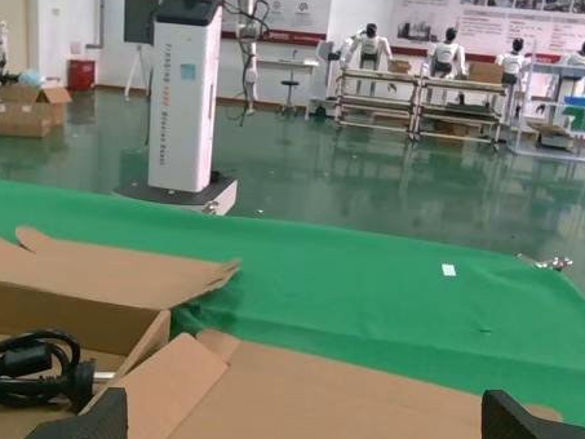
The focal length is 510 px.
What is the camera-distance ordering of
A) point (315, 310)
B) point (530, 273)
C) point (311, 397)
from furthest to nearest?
point (530, 273)
point (315, 310)
point (311, 397)

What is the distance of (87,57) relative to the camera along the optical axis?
681.3 centimetres

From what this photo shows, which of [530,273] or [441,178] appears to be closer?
[530,273]

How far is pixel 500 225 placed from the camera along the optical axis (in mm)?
3520

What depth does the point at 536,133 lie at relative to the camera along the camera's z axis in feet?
19.940

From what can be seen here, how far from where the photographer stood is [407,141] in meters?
5.841

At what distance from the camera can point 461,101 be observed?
19.814ft

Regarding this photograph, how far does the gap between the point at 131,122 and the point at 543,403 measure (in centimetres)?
564.0

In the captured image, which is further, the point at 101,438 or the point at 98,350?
the point at 98,350

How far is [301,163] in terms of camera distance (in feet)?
14.897

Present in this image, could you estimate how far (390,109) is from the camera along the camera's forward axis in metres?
6.206

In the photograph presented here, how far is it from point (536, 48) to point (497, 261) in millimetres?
6409

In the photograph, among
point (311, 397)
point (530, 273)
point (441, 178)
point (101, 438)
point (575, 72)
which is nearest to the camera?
point (101, 438)

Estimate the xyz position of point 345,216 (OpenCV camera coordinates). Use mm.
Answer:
(348, -25, 3392)

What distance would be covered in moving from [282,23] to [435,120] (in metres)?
2.319

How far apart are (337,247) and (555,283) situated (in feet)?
0.974

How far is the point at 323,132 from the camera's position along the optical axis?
5888 mm

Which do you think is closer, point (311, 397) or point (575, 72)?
point (311, 397)

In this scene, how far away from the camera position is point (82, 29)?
6.648 meters

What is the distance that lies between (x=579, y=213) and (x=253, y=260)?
3967mm

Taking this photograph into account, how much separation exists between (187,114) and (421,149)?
3635 millimetres

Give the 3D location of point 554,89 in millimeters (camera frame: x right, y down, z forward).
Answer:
(3074, -1529, 5987)

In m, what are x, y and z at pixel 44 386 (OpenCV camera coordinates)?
(-0.187, 0.126, 0.377)
